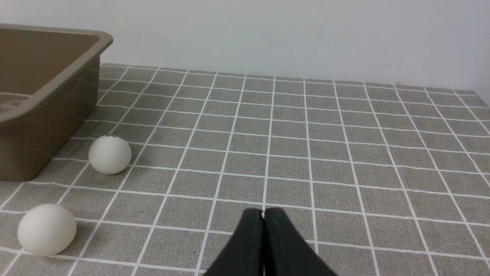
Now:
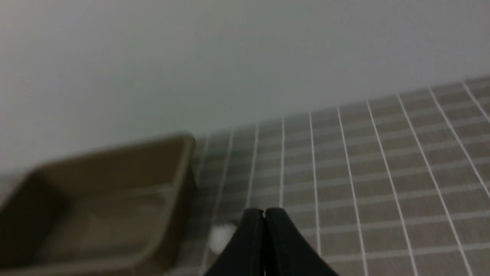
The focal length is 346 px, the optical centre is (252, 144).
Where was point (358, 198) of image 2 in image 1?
[271, 152]
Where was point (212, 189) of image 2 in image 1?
[115, 113]
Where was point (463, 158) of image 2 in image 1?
[380, 142]
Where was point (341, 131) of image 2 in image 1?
[272, 98]
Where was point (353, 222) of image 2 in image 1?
[260, 170]
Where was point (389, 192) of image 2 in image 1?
[304, 154]
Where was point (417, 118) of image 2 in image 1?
[346, 105]
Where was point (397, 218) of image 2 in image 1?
[305, 175]
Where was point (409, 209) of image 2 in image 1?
[318, 171]
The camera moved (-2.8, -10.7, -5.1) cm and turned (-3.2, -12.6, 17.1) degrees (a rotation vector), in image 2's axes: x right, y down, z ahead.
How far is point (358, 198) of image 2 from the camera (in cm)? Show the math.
Same point in image 1: (271, 152)
Lens distortion: small
Without the rotation = (271, 152) rotated by (3.2, 12.6, -17.1) degrees = (347, 115)
Shift in y = 115 - 198 = -83 px
Pixels from centre = 115 - 144 = -29 px
Depth = (focal length * move down - pixels from centre * move ahead) / shift = (346 * (-10.7) - (-29) * (-5.1)) / (-83) = (-3702.2 - 147.9) / (-83) = -3850.1 / (-83) = 46.4 cm
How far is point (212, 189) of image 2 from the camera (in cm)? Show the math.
Same point in image 1: (115, 113)
Lens distortion: small
Without the rotation = (115, 113) rotated by (3.2, 12.6, -17.1) degrees = (190, 125)
Shift in y = 125 - 189 = -64 px
Pixels from centre = 125 - 144 = -19 px
Depth = (focal length * move down - pixels from centre * move ahead) / shift = (346 * (-10.7) - (-19) * (-5.1)) / (-64) = (-3702.2 - 96.9) / (-64) = -3799.1 / (-64) = 59.4 cm
